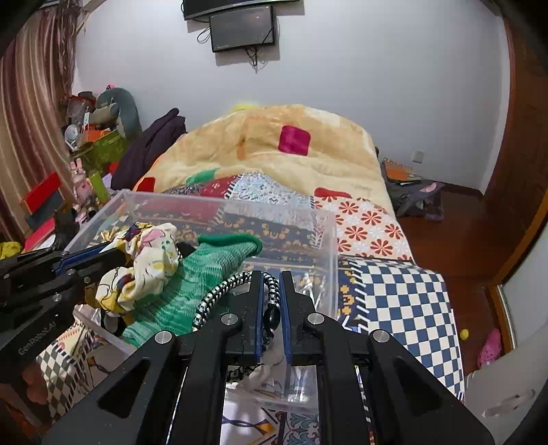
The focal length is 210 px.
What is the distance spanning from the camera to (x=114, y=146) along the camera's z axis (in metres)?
1.221

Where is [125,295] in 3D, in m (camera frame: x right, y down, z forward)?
(-0.083, 0.040, 0.098)

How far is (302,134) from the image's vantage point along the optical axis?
55.8 centimetres

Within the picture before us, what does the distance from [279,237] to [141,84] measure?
1774mm

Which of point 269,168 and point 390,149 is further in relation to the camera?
point 390,149

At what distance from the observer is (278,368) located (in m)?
0.148

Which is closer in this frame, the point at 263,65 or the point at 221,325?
the point at 221,325

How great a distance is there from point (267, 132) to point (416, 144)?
1.305 meters

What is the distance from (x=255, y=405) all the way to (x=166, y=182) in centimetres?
57.7

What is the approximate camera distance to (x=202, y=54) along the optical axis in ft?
3.326

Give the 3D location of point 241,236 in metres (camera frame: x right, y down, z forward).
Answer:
(-0.020, 0.007, 0.164)

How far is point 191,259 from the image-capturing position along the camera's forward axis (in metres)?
0.142

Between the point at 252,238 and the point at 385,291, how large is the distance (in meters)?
0.159

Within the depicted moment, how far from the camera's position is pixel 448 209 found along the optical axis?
1164 millimetres

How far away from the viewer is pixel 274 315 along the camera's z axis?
0.100 m

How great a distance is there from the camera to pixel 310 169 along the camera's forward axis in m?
0.501

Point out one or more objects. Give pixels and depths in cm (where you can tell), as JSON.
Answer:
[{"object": "black-and-white braided hair tie", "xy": [219, 291]}, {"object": "patchwork quilt", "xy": [387, 291], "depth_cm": 20.0}, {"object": "scrunchie", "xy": [147, 267], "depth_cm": 11.1}, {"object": "green knit cloth", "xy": [206, 274], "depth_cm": 12.4}]

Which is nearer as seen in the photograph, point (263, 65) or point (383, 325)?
point (383, 325)
